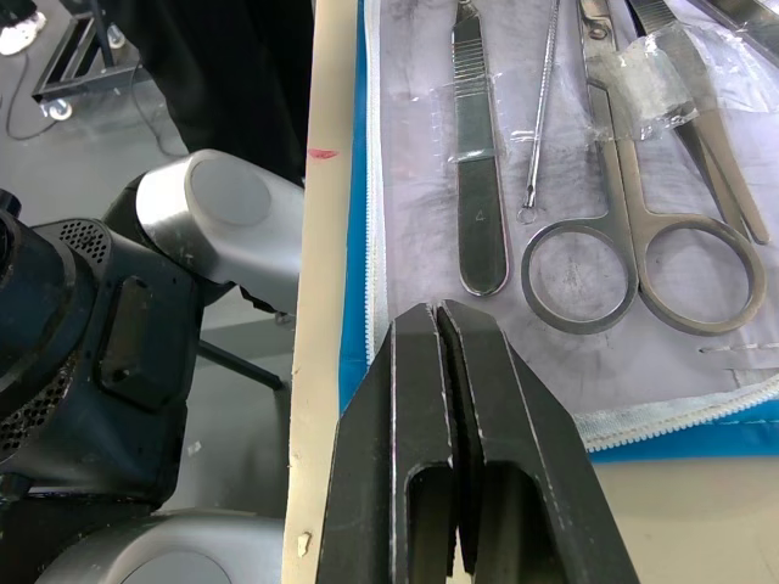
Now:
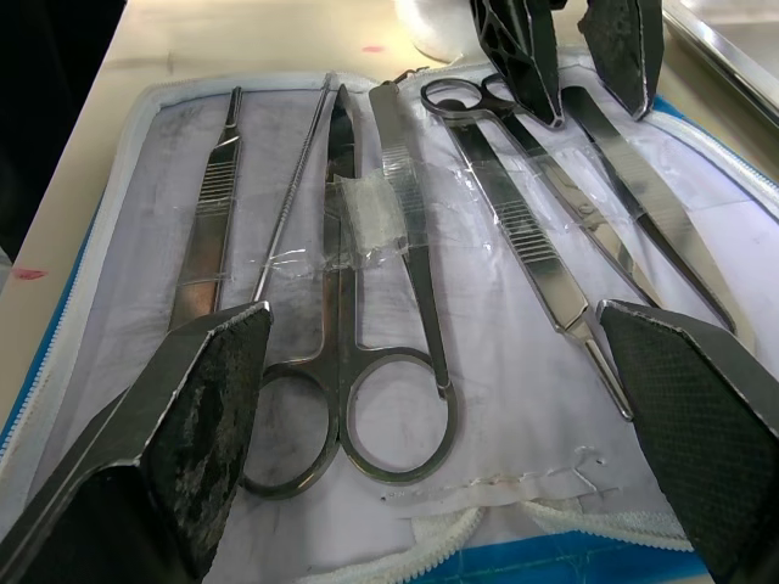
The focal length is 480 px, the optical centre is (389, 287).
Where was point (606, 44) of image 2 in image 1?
out of view
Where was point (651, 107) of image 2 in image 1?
out of view
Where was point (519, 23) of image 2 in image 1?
out of view
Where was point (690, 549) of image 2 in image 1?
out of view
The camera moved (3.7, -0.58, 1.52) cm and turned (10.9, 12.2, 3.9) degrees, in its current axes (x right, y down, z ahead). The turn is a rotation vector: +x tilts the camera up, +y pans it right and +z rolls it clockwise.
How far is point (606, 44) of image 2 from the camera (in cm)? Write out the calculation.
Same point in image 1: out of view, so can't triangulate
Depth ~ 15.8 cm
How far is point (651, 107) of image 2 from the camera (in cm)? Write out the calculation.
Same point in image 1: out of view, so can't triangulate
Depth ~ 14.6 cm
